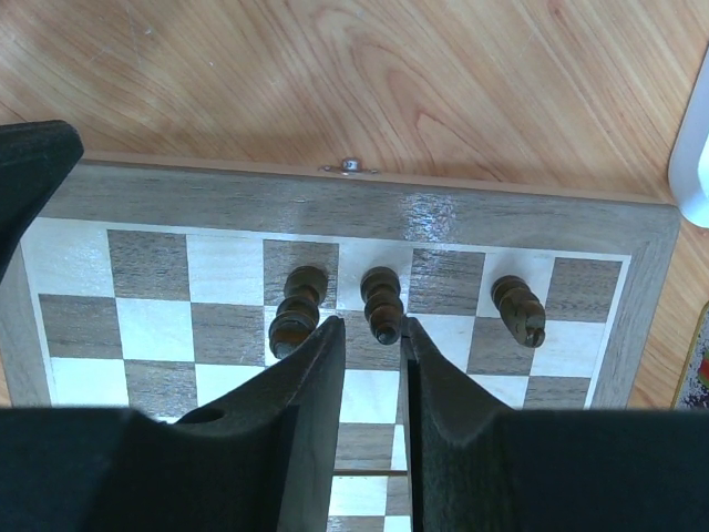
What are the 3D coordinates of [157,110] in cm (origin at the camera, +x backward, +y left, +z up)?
(-20.2, 8.1, 6.4)

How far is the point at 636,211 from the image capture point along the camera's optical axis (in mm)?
190

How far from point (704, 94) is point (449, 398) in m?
0.19

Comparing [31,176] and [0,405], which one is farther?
[0,405]

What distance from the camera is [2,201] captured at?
0.361 feet

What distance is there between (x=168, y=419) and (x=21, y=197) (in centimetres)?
14.6

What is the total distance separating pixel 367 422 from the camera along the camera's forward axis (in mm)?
228

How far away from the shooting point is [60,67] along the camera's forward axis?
197mm

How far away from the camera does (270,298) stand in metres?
0.21

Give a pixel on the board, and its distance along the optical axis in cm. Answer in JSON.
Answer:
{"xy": [203, 206], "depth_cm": 19.2}

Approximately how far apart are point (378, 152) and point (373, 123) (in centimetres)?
1.2

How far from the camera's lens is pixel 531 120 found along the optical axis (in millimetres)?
201

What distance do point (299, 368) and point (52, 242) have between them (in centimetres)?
14.9

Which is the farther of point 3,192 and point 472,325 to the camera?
point 472,325

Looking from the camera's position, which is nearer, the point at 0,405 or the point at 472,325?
the point at 472,325

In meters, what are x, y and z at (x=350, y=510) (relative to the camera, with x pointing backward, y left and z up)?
(-0.248, 0.002, -0.127)

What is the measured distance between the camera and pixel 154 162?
0.19 meters

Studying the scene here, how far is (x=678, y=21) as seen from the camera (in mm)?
185
